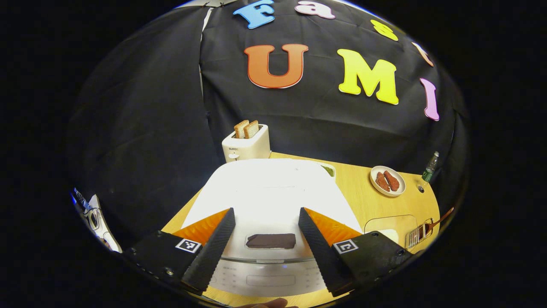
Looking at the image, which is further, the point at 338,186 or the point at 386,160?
the point at 386,160

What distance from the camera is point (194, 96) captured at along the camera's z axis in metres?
0.547

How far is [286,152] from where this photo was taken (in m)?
0.703

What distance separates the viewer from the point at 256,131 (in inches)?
19.14

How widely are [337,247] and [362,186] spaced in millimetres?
468

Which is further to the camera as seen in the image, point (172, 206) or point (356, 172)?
point (172, 206)

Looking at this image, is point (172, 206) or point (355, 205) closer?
point (355, 205)

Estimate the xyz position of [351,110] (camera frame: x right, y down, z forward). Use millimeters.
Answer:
(361, -241, 522)

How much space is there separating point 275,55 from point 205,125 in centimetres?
54.6

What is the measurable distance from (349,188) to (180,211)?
0.583 m

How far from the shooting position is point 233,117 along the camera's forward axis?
2.184 ft

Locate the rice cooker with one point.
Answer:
(269, 192)

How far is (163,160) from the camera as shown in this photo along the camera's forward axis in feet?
1.748

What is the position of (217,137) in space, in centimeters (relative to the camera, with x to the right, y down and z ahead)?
(-32.4, -12.7, 74.4)

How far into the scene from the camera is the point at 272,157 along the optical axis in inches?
24.60

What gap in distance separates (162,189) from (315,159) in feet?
2.740

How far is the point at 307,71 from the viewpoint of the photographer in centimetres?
47.7

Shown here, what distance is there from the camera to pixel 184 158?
631 millimetres
